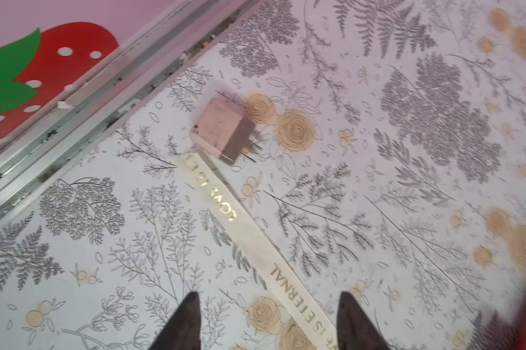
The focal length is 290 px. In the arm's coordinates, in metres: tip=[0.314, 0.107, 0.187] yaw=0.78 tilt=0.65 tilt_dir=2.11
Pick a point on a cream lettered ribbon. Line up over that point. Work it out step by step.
Cream lettered ribbon: at (231, 213)
Spot straight below the gripper: (232, 233)
Offset right in the picture ≈ -0.002 m
Offset up in the picture ≈ 0.016 m
Picture right, in the arm's axes = (cos(yaw), sin(yaw)) = (cos(0.78), sin(0.78)) = (0.711, 0.703)
Picture up, in the arm's axes = (-sin(yaw), cos(yaw)) = (-0.703, 0.711)
Move = offset right * picture right + offset up * picture up = -0.002 * (0.711, 0.703) + 0.016 * (-0.703, 0.711) = (-0.013, 0.010) m
Goal = tip + move = (0.314, 0.107) + (-0.013, 0.010) = (0.301, 0.117) m
Distance to move = sqrt((-0.013)^2 + 0.010^2) = 0.016 m
Lined up before moving (within 0.02 m)? 0.016 < 0.02, so yes
